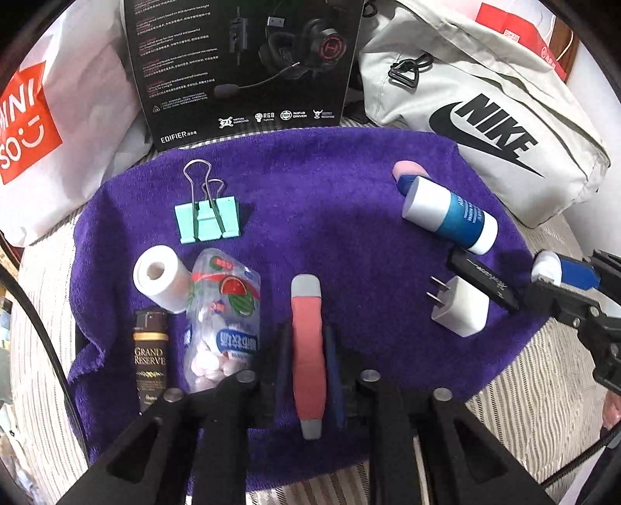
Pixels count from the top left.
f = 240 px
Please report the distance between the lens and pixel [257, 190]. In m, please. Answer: 0.172 m.
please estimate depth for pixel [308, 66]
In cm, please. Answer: 16.6 cm.
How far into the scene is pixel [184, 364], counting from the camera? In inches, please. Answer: 3.6 in.
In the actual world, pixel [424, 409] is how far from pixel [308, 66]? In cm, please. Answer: 26.4 cm.
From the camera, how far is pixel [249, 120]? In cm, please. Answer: 20.5 cm.
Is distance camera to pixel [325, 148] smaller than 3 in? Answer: No.
